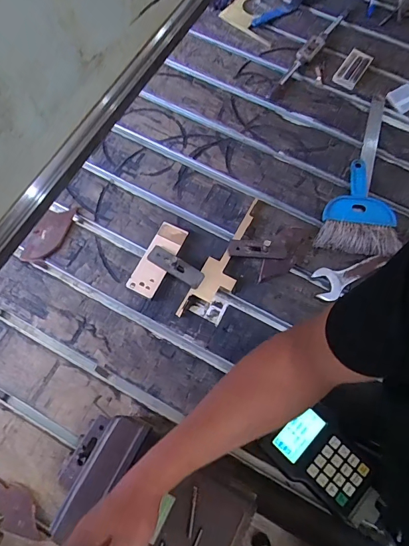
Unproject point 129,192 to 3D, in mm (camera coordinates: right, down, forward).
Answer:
(-136, -146, 689)

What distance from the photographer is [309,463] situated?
0.508 metres

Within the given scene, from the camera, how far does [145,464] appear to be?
0.375 m

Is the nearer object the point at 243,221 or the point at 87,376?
the point at 87,376

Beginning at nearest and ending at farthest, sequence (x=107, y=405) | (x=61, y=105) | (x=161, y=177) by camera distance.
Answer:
(x=61, y=105)
(x=107, y=405)
(x=161, y=177)

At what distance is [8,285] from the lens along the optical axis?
0.615 m

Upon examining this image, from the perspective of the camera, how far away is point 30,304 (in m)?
0.608

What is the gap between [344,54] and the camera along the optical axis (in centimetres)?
81.1

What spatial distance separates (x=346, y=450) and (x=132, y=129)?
2.125ft

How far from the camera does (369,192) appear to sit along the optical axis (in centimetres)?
68.7

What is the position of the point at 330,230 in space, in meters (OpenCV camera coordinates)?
(0.216, -0.074, 0.651)

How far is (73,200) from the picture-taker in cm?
66.7

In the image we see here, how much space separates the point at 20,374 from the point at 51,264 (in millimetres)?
180

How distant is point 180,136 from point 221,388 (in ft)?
1.653

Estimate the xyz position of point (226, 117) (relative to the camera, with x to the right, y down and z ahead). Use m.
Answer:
(0.042, -0.301, 0.735)

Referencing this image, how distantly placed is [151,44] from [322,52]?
1.946 ft

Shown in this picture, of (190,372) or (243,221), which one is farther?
(243,221)

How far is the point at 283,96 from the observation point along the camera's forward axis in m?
0.765

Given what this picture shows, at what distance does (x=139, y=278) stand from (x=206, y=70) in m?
0.468

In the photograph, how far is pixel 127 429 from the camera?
1.486ft

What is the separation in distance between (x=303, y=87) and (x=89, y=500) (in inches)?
31.93

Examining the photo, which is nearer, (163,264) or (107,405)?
(107,405)

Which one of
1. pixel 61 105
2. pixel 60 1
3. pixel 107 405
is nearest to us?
pixel 60 1
